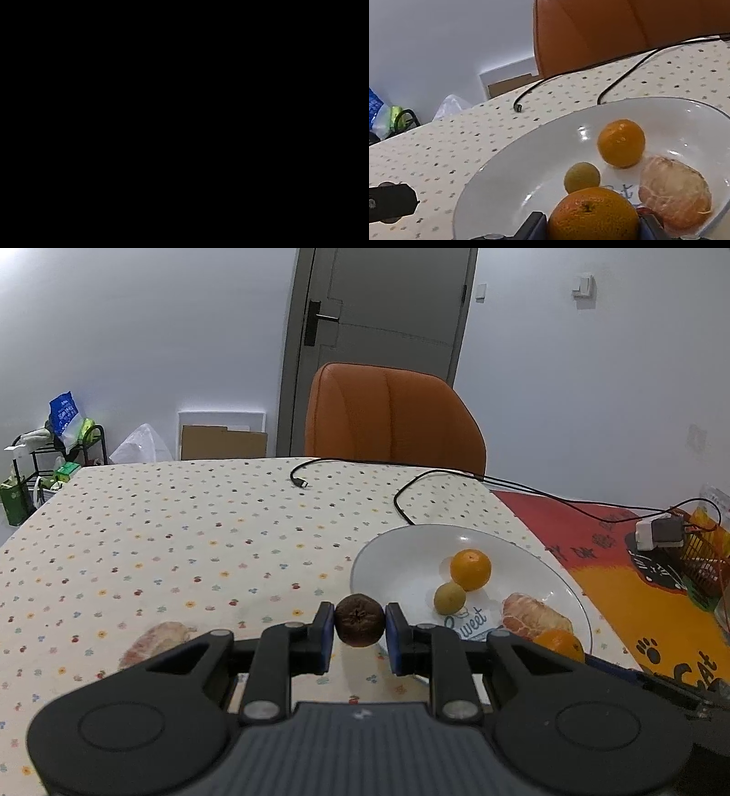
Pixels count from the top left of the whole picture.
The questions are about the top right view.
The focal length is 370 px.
How wide is the small mandarin at [620, 144], so I know how far to open the claw? (in millimetres) A rough figure will do.
38

Nearer to camera: the peeled citrus at [675, 194], or the plate at [496, 197]?
peeled citrus

